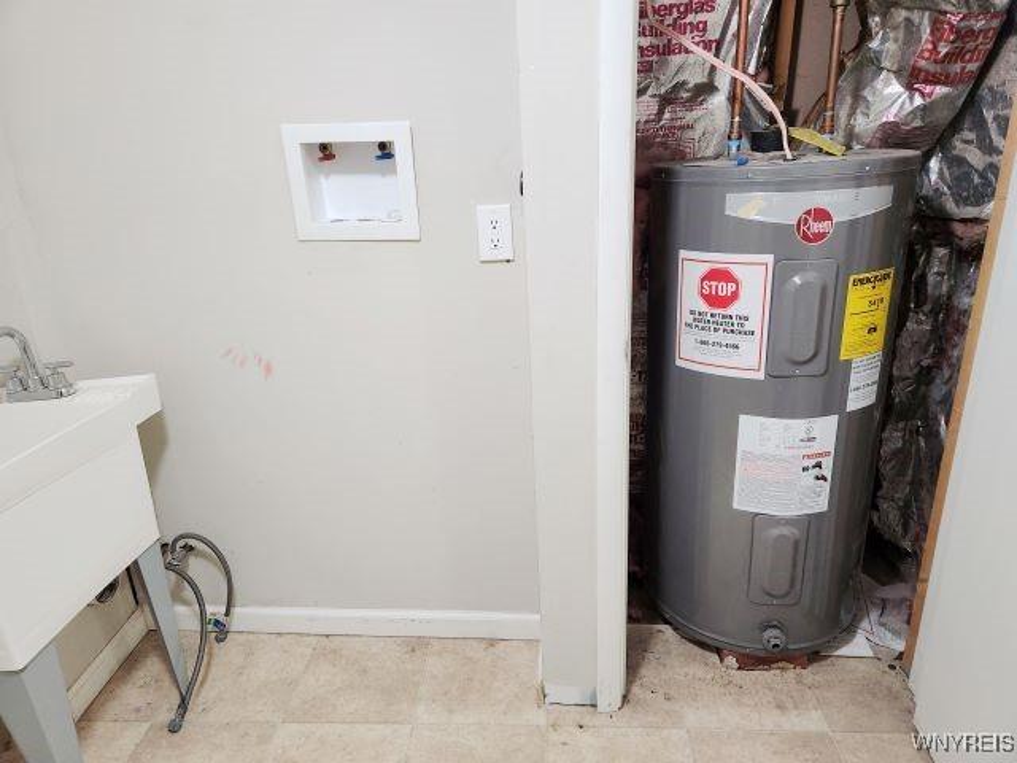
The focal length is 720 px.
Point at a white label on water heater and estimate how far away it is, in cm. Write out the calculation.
Location: (806, 201)
Opposite edges: (725, 207), (892, 199)
Span in pixels = sqrt((892 - 725)**2 + (207 - 199)**2) = 167 px
Physical span ~ 30.4 cm
Depth = focal length * physical span / span in pixels = 720 * 30.4 / 167 = 131.1 cm
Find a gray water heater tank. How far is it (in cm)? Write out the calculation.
Location: (766, 388)
Opposite edges: (742, 650), (790, 164)
Span in pixels = sqrt((790 - 742)**2 + (650 - 164)**2) = 488 px
Physical span ~ 97.7 cm
Depth = focal length * physical span / span in pixels = 720 * 97.7 / 488 = 144.1 cm
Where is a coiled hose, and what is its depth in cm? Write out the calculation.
Location: (221, 625)
Opposite edges: (177, 732), (201, 536)
Span in pixels = sqrt((201 - 177)**2 + (732 - 536)**2) = 197 px
Physical span ~ 47.2 cm
Depth = focal length * physical span / span in pixels = 720 * 47.2 / 197 = 172.5 cm
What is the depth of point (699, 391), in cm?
148.6
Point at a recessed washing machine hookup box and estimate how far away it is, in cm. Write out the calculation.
Location: (351, 180)
Opposite edges: (283, 147), (417, 213)
Span in pixels = sqrt((417 - 283)**2 + (213 - 147)**2) = 149 px
Physical span ~ 31.3 cm
Depth = focal length * physical span / span in pixels = 720 * 31.3 / 149 = 151.2 cm
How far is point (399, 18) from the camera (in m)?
1.393
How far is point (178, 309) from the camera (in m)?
1.611
